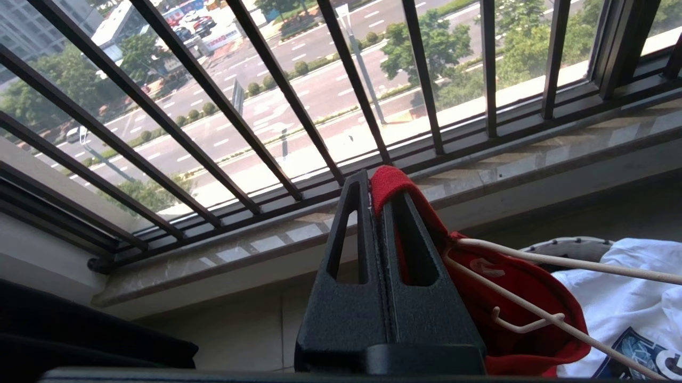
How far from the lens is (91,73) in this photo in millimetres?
659

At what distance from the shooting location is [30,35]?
59.4cm

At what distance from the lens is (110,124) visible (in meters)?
0.750

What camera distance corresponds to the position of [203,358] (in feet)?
3.830

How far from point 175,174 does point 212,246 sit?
0.258m

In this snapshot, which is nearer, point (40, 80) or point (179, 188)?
point (40, 80)

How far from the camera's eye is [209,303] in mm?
1288

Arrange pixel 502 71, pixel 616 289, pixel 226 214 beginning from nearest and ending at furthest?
pixel 616 289, pixel 502 71, pixel 226 214

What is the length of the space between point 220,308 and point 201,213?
19.00 inches

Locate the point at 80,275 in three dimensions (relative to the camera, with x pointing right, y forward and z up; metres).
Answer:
(-0.778, 1.025, -0.235)

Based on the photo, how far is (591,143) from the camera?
0.818 metres

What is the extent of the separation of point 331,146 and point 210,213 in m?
0.400

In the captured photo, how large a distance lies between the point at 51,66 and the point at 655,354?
3.684ft

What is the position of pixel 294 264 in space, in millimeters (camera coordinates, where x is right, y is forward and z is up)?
(-139, 1036, -202)

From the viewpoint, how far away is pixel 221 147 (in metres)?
0.838

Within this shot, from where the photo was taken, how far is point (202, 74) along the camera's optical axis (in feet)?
2.147

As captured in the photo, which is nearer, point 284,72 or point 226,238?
point 284,72
